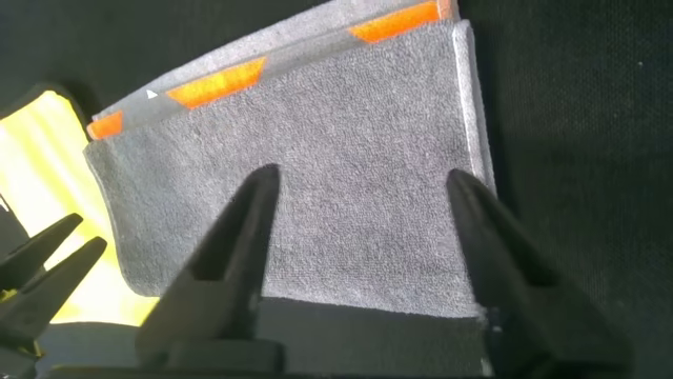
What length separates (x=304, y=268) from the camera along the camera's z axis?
25.8cm

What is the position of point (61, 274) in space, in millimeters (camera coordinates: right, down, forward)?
(-211, 63, 261)

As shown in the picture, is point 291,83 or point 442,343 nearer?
point 291,83

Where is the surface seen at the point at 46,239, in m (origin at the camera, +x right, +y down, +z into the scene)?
(-0.250, 0.040, 0.294)

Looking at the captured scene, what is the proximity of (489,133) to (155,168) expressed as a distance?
26.2 centimetres

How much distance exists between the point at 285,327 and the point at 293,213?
12.2 centimetres

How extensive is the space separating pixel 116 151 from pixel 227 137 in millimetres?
135

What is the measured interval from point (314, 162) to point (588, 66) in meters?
0.150

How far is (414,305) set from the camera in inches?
8.91

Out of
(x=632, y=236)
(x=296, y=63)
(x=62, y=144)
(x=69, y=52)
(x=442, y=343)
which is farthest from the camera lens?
(x=62, y=144)

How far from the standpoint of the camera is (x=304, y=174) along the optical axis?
0.230 meters

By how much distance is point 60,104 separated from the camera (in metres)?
0.323

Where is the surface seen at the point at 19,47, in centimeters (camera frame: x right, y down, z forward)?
(-31.6, -14.5, 34.0)

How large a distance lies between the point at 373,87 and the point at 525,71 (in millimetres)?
75

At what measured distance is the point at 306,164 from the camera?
22.7 centimetres

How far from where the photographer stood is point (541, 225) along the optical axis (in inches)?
7.16

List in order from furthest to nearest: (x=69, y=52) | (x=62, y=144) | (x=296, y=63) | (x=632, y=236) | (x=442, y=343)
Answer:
(x=62, y=144), (x=69, y=52), (x=442, y=343), (x=296, y=63), (x=632, y=236)

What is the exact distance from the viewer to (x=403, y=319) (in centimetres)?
24.3

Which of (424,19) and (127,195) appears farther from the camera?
(127,195)

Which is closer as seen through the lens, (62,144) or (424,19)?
(424,19)

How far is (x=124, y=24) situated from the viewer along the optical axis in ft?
0.880

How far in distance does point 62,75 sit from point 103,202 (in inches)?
4.98

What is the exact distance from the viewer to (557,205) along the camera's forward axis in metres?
0.175
